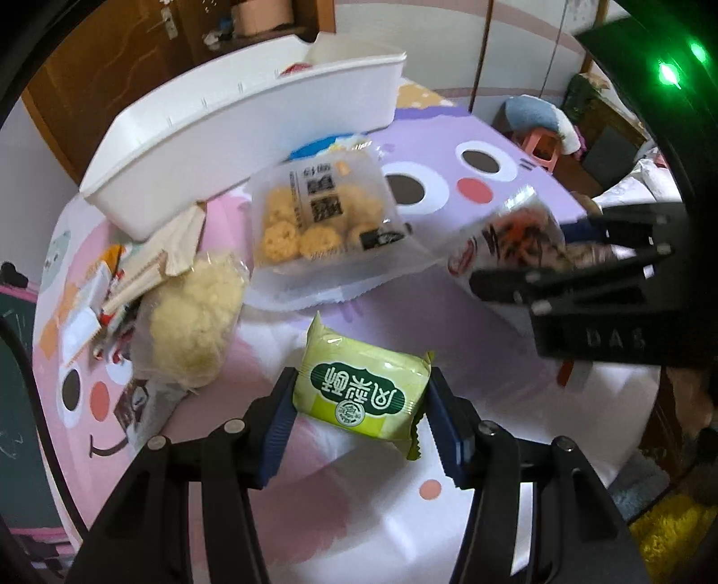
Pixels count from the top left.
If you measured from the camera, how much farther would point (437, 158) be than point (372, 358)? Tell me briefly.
Estimated 12.3 centimetres.
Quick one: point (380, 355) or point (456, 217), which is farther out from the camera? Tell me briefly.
Point (456, 217) lies farther out.
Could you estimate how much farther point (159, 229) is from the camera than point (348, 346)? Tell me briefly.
My estimate is 8.4 centimetres.
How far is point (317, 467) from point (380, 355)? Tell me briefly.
About 8.0 centimetres apart.
